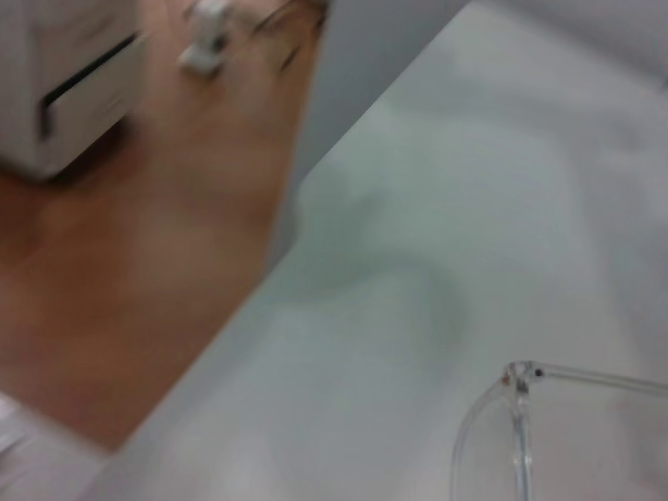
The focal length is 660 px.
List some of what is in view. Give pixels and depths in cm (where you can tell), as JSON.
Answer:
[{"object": "glasses", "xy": [517, 375]}, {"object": "white cabinet", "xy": [60, 79], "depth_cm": 111.8}, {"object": "wooden floor", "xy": [126, 266], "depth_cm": 123.0}]

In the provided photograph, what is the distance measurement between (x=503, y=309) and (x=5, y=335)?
948 millimetres

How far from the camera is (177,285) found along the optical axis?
123.5 cm

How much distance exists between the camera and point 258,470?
1.001 ft

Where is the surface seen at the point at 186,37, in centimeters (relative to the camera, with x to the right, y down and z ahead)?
(-37.2, -54.0, 168.8)

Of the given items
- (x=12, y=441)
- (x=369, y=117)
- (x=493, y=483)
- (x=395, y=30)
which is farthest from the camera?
(x=12, y=441)

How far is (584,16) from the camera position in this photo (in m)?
0.670

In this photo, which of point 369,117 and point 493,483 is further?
point 369,117

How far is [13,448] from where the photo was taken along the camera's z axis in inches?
40.53

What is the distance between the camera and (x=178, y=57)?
1.628 m

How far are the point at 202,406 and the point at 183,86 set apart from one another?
1.373 meters

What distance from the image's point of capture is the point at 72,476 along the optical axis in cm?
102.8

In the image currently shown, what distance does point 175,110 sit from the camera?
1518mm

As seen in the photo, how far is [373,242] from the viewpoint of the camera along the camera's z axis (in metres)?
0.407

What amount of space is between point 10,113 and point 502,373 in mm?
1053

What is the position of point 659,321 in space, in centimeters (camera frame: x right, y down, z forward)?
(20.8, 4.5, 42.2)

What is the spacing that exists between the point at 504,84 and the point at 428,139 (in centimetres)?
11.8

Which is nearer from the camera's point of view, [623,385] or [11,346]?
[623,385]
